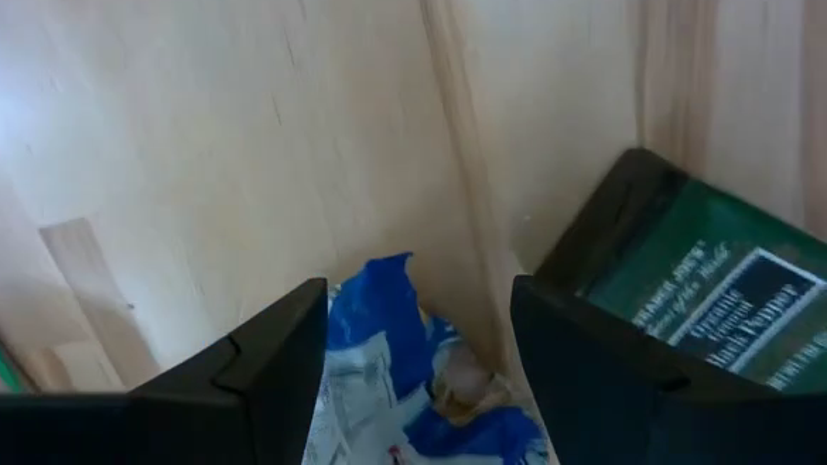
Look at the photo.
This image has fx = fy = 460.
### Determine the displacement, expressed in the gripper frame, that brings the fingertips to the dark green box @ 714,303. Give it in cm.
right: 8.3, then down: 1.1, then forward: 1.4

